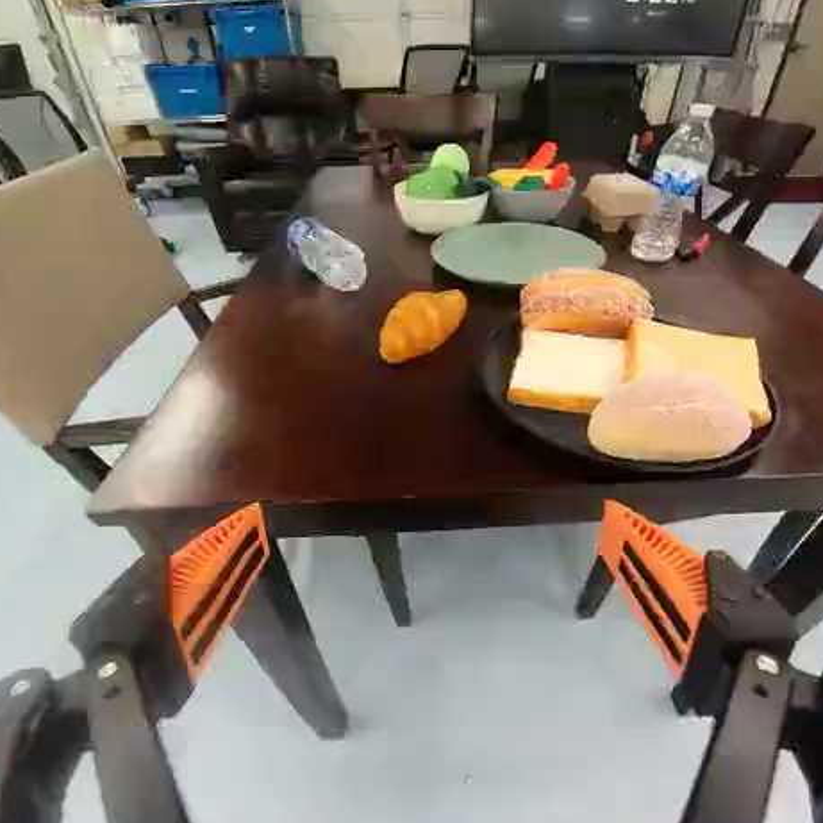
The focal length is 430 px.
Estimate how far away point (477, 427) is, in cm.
35.6
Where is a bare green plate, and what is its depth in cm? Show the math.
Pixel: (509, 252)
Endpoints: (432, 255), (606, 255)
Size in pixels = 606 - 432 = 174 px
Actual size ≈ 25.0 cm
Distance from the camera = focal length * actual size / size in pixels = 430 * 25.0 / 174 = 61.8 cm
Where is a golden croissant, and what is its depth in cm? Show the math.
Pixel: (422, 322)
Endpoints: (423, 291), (423, 354)
Size in pixels = 354 - 291 = 63 px
Actual size ≈ 6.7 cm
Distance from the camera = focal length * actual size / size in pixels = 430 * 6.7 / 63 = 45.7 cm
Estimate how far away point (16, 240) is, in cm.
55.2
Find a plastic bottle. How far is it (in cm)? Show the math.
Pixel: (688, 154)
Endpoints: (653, 175), (699, 190)
Size in pixels = sqrt((699 - 653)^2 + (190 - 175)^2) = 48 px
Actual size ≈ 6.3 cm
Distance from the camera = focal length * actual size / size in pixels = 430 * 6.3 / 48 = 56.4 cm
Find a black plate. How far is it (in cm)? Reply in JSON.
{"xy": [561, 429], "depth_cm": 34.5}
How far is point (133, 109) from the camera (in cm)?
288.8
